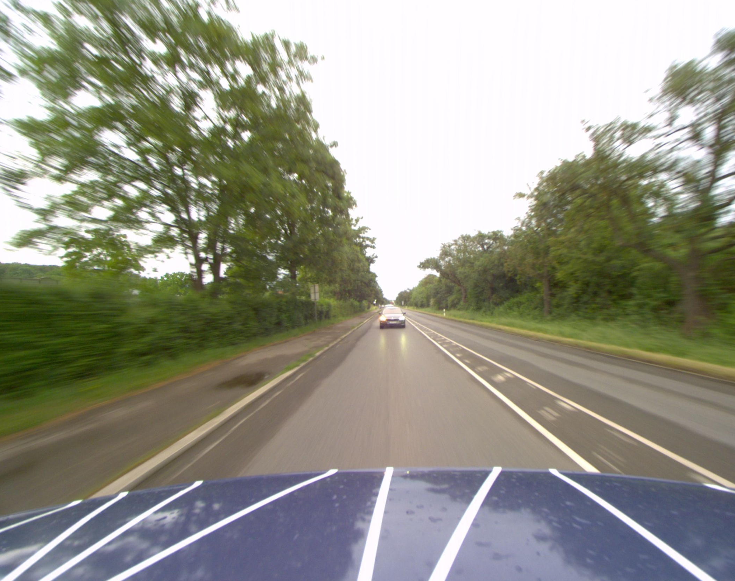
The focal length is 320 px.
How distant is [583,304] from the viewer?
1807 centimetres

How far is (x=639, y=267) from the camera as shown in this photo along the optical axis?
14.8 m

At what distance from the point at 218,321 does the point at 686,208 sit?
16.5m

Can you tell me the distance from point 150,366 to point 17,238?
6.36 m

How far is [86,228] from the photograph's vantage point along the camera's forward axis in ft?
33.5

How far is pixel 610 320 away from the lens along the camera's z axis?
15106mm

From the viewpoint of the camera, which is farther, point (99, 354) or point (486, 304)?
point (486, 304)

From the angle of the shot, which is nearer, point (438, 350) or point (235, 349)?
point (438, 350)

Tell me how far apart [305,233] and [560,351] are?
36.3 ft

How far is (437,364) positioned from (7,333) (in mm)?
8348

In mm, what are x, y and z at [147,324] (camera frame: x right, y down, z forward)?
(-5298, 859, 8162)

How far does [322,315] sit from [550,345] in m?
18.8

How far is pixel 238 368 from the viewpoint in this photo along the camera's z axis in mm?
8642

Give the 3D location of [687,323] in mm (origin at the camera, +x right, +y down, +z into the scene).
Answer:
(12082, 1232, 11056)

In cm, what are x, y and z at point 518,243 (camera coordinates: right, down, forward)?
(1175, -360, 2391)

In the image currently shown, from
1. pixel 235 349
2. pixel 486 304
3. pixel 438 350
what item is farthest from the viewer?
pixel 486 304

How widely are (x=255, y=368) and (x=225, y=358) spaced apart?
4.48ft

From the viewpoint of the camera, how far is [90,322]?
6.68 m

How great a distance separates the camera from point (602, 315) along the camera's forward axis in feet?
50.6

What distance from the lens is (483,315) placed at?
30574 mm

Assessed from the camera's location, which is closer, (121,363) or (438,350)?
(121,363)

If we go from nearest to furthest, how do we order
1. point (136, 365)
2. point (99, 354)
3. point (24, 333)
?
point (24, 333), point (99, 354), point (136, 365)

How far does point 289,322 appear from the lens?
19384 millimetres
